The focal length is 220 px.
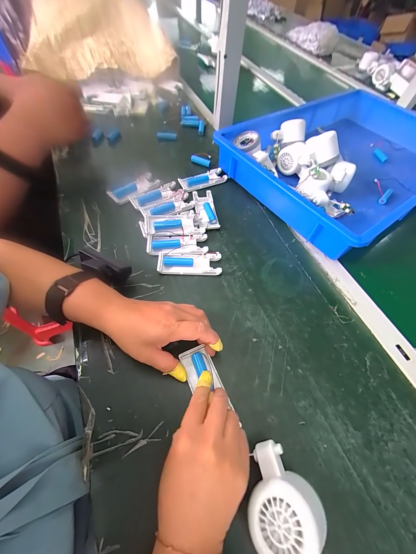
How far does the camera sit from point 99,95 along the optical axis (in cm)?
63.7

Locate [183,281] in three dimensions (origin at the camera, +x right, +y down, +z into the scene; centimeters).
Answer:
(-4.1, 0.8, 36.0)

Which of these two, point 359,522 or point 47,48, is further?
point 47,48

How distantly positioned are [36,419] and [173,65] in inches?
37.19

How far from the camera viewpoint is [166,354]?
26.2 centimetres

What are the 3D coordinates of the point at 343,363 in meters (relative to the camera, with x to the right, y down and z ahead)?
(0.192, 0.123, 0.296)

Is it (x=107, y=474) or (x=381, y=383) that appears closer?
(x=107, y=474)

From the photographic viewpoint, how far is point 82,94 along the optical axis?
0.640 m

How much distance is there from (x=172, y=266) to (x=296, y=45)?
1.386m

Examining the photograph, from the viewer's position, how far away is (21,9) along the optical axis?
99.9 cm

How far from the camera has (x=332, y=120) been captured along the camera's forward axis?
2.092 feet

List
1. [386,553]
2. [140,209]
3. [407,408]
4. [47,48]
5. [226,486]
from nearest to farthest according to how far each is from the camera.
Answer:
[226,486]
[386,553]
[407,408]
[140,209]
[47,48]

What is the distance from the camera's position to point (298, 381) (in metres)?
0.283

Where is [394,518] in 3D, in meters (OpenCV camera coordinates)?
(0.197, 0.256, 0.216)

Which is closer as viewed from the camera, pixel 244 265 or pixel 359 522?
pixel 359 522

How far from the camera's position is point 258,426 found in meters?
0.255

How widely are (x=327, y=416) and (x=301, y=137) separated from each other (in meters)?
0.569

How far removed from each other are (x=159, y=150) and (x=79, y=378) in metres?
0.549

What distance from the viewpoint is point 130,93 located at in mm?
641

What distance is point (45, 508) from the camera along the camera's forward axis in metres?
0.193

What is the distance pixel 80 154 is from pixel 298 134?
523 mm

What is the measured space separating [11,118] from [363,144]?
0.822 meters

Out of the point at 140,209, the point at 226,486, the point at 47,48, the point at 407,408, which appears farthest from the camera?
the point at 47,48
